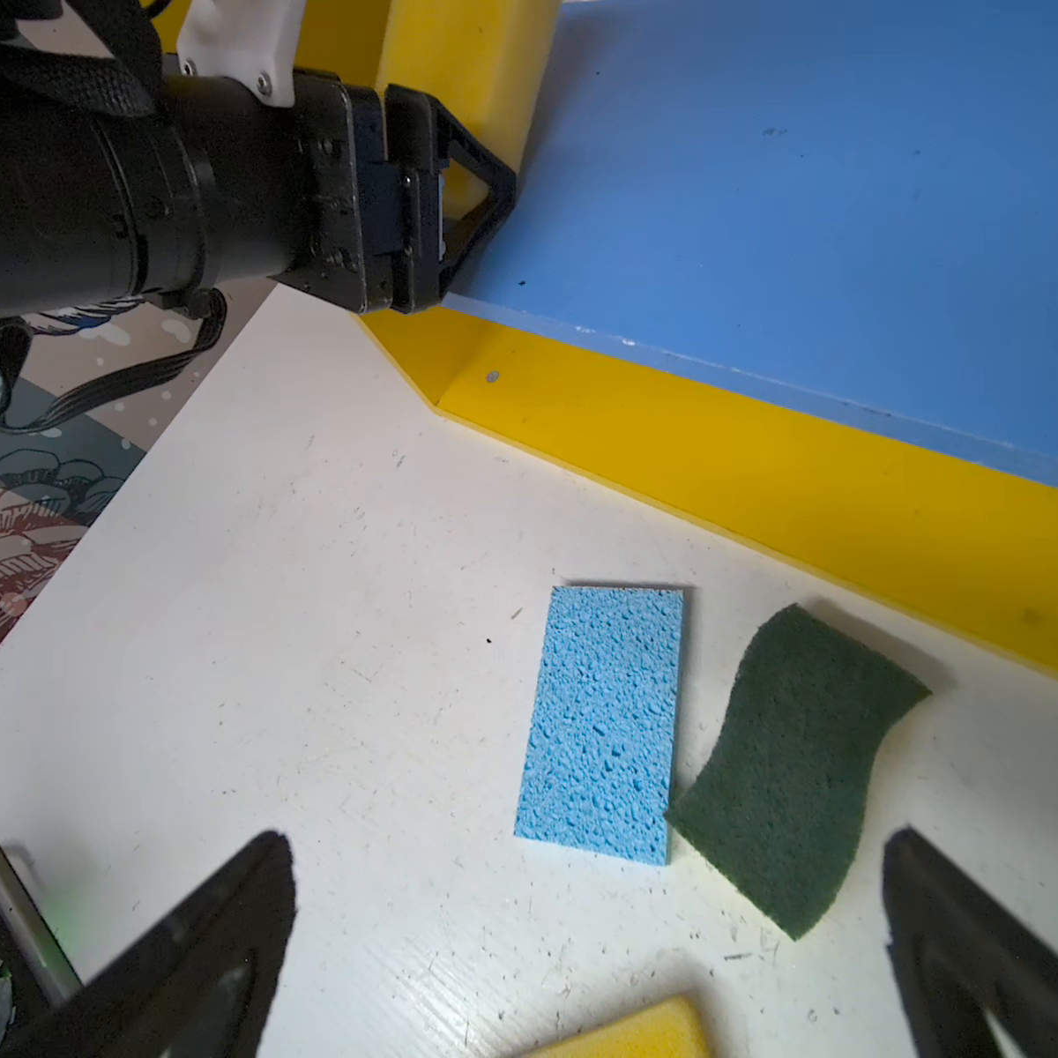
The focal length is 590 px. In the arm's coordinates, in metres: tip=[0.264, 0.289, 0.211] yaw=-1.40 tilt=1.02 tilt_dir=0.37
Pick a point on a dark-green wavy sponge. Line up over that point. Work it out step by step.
Dark-green wavy sponge: at (797, 758)
Going straight down, the gripper lands at: (729, 885)
Gap right in the picture ~ 0.036 m
Gap up in the picture ~ 0.044 m
Picture right, in the arm's axes = (cos(yaw), sin(yaw)) = (cos(-1.40), sin(-1.40)) = (0.170, -0.985)
Picture up, in the arm's axes = (-sin(yaw), cos(yaw)) = (0.985, 0.170)
Move = gap right * picture right + gap up * picture up = 0.036 * (0.170, -0.985) + 0.044 * (0.985, 0.170) = (0.049, -0.028) m
Target = tip + move = (0.264, 0.289) + (0.049, -0.028) = (0.313, 0.261) m
Distance to move = sqrt(0.049**2 + (-0.028)**2) = 0.056 m
Lined up to begin with (within 0.02 m)? 0.056 >= 0.02, so no
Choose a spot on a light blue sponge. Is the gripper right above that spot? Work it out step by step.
Light blue sponge: at (605, 722)
Going straight down, the gripper lands at: (729, 885)
Gap right in the picture ~ -0.051 m
Gap up in the picture ~ 0.066 m
Picture right, in the arm's axes = (cos(yaw), sin(yaw)) = (cos(-1.40), sin(-1.40)) = (0.170, -0.985)
Picture up, in the arm's axes = (-sin(yaw), cos(yaw)) = (0.985, 0.170)
Move = gap right * picture right + gap up * picture up = -0.051 * (0.170, -0.985) + 0.066 * (0.985, 0.170) = (0.056, 0.061) m
Target = tip + move = (0.264, 0.289) + (0.056, 0.061) = (0.320, 0.350) m
Distance to move = sqrt(0.056**2 + 0.061**2) = 0.083 m
Lined up (within 0.02 m)? 0.083 >= 0.02, so no
